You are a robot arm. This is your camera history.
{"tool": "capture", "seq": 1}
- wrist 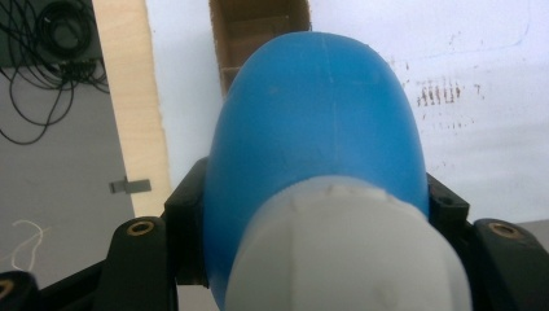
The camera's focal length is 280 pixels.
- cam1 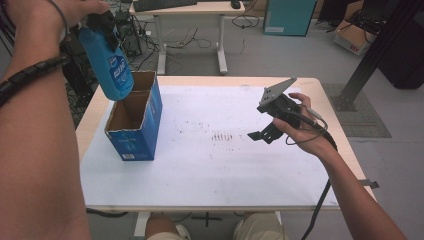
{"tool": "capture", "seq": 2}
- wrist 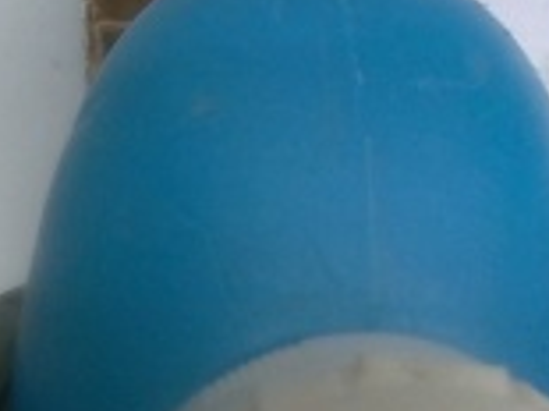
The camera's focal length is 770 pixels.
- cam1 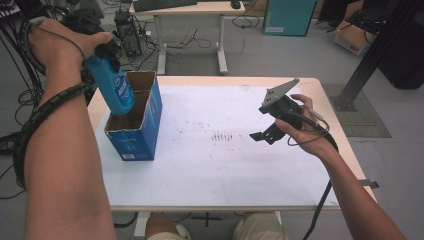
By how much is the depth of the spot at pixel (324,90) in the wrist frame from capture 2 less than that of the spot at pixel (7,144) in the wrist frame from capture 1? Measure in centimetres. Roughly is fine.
103
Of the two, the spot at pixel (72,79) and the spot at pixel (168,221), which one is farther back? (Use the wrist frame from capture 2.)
spot at pixel (72,79)
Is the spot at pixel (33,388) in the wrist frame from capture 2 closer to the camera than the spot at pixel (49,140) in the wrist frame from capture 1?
yes
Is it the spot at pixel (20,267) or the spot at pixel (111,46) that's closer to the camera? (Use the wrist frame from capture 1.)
spot at pixel (111,46)
